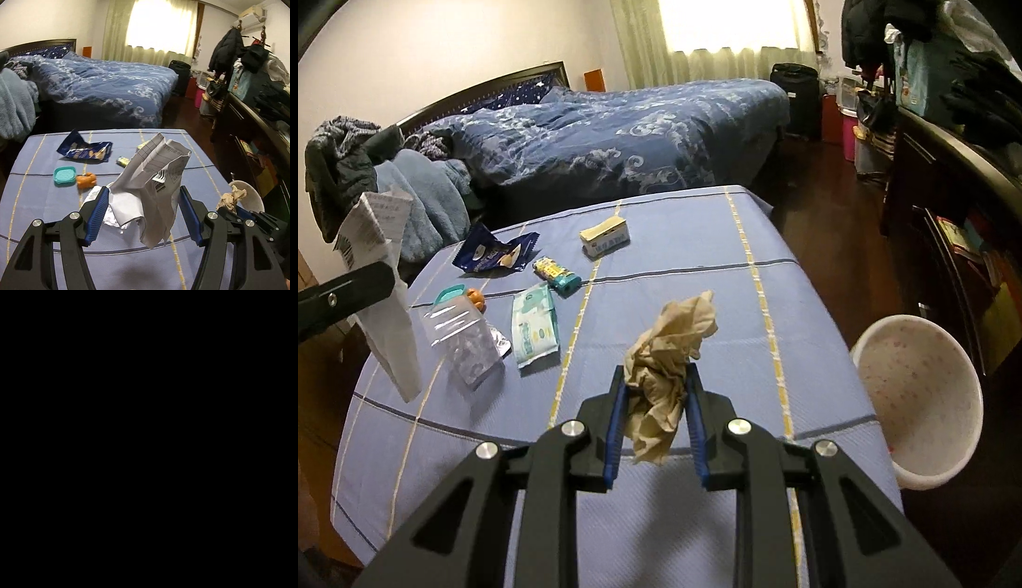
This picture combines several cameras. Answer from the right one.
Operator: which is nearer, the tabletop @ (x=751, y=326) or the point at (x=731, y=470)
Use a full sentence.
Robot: Out of the tabletop @ (x=751, y=326) and the point at (x=731, y=470), closest to the camera is the point at (x=731, y=470).
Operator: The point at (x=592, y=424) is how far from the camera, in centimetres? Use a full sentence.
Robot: Seen from the camera, the point at (x=592, y=424) lies at a depth of 8.1 cm.
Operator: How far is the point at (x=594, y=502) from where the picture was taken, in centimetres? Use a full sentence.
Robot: The z-distance from the camera to the point at (x=594, y=502) is 13.6 cm.
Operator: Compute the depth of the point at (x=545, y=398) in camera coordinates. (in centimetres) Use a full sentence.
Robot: Looking through the camera, the point at (x=545, y=398) is about 19.5 cm away.
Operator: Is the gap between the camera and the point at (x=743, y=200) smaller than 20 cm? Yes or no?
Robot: no
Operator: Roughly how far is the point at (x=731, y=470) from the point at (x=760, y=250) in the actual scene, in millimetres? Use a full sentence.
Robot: The Euclidean distance from the point at (x=731, y=470) to the point at (x=760, y=250) measures 253 mm.
